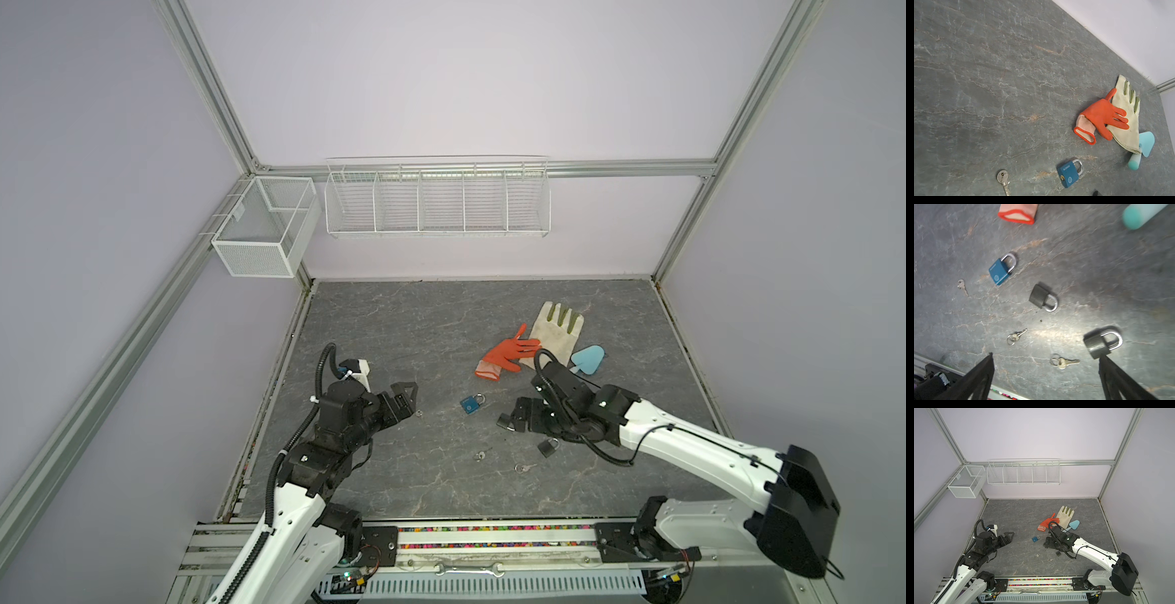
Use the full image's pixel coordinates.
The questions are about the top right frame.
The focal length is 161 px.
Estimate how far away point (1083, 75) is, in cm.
45.5
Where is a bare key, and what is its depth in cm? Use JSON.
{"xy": [1004, 182], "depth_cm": 24.5}
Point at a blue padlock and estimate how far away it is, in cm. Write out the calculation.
Position in the image: (1069, 174)
Opposite edges: (1066, 162), (1076, 181)
Apparent size = sqrt((1076 - 1066)^2 + (181 - 162)^2) = 21 px
True size ≈ 3.9 cm
Depth = focal length * true size / apparent size = 161 * 3.9 / 21 = 29.9 cm
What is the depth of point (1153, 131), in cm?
62.1
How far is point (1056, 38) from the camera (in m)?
0.429
